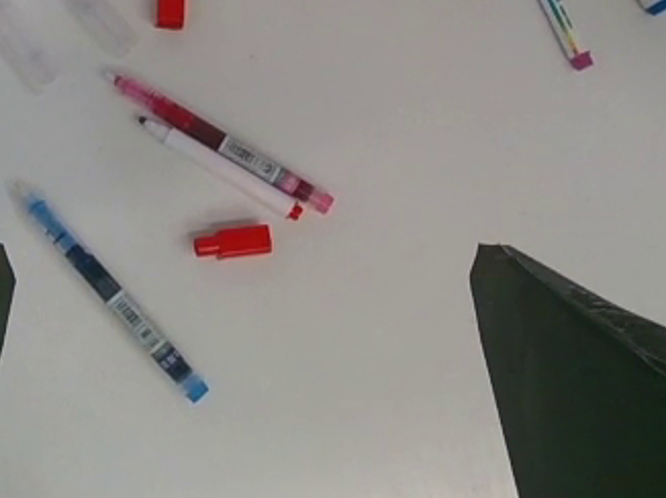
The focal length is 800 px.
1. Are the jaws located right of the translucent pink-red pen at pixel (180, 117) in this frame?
Yes
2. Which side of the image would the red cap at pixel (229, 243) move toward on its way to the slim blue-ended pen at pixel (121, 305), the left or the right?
Left
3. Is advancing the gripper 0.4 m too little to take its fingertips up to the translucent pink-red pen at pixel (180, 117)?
No
